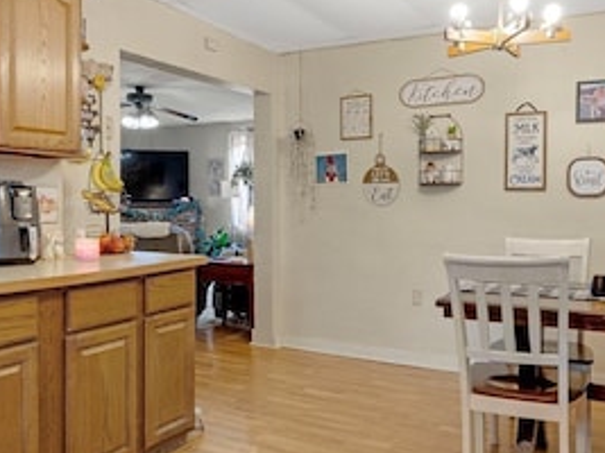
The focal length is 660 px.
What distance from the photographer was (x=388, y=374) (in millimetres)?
4503

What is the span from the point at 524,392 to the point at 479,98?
260 cm

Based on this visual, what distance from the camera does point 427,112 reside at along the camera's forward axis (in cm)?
476

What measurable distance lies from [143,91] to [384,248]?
321 centimetres

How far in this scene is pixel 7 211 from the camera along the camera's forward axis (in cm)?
257

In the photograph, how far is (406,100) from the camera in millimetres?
4820

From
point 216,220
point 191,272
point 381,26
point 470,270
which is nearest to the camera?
point 470,270

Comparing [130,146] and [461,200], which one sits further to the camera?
[130,146]

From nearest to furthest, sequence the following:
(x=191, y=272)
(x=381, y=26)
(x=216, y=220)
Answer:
(x=191, y=272)
(x=381, y=26)
(x=216, y=220)

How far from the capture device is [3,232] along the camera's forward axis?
2.55m

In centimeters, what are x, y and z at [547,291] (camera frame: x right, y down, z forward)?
(101, 27, 279)

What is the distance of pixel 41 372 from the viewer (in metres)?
2.25

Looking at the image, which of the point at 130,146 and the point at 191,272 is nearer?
the point at 191,272

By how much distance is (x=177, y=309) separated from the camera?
2982 mm

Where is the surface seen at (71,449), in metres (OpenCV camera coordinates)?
(-0.86, 0.83, 2.37)

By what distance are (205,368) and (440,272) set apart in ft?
5.91

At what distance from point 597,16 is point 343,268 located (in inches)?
94.8

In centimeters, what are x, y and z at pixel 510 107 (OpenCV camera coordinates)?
(138, -79, 447)

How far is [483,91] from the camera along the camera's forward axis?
456 cm

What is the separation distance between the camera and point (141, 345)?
108 inches

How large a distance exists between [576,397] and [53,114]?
2.39 metres

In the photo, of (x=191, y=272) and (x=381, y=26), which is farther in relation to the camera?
(x=381, y=26)

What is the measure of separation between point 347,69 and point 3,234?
3181 millimetres
